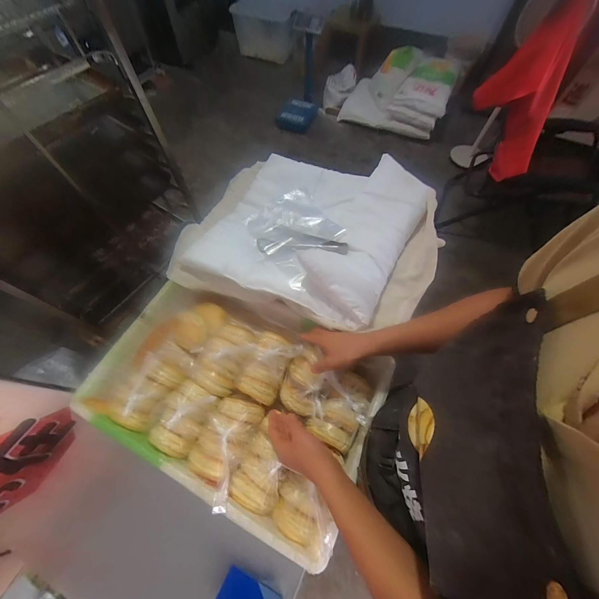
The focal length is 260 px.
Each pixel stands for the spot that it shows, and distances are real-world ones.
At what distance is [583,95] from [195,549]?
3.46 m

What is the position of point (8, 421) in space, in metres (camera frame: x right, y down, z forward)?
(-0.674, 0.282, 0.601)

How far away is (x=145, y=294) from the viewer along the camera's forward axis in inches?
46.19

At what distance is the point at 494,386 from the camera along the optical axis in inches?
9.67

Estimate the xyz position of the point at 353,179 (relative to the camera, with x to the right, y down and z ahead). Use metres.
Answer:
(0.153, -0.339, 0.737)

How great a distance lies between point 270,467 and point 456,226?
6.229 ft

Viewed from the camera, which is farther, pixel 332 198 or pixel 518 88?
pixel 518 88

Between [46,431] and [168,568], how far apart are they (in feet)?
3.08

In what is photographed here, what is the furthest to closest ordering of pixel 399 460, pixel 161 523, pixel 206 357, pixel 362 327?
pixel 161 523 → pixel 206 357 → pixel 362 327 → pixel 399 460

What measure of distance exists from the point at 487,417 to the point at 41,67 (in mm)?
1391

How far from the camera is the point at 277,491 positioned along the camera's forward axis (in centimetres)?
51.1

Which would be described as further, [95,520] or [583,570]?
[95,520]

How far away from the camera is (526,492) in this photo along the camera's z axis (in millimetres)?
181

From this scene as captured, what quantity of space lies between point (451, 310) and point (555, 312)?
0.23 meters

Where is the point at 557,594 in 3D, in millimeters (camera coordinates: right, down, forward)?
(151, 172, 152)

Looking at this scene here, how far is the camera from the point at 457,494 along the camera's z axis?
23.2 cm

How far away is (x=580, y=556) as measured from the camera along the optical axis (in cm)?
14.9

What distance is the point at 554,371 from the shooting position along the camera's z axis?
203mm

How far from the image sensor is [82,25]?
631 millimetres

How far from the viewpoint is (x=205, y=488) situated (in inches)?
19.49

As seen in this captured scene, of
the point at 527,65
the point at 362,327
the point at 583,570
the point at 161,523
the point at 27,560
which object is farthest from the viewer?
the point at 161,523

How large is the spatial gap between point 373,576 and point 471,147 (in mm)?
2722

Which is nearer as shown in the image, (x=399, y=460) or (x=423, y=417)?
(x=423, y=417)
